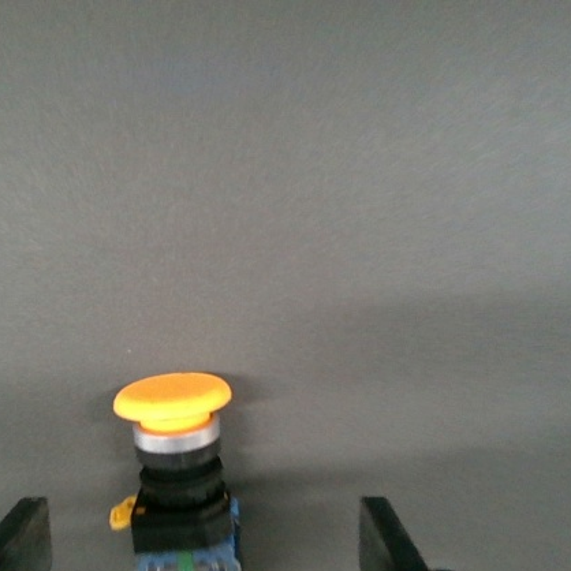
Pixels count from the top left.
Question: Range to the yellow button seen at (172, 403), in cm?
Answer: It's roughly 16.6 cm from the lens.

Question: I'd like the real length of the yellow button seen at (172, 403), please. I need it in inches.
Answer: Approximately 1.4 in.

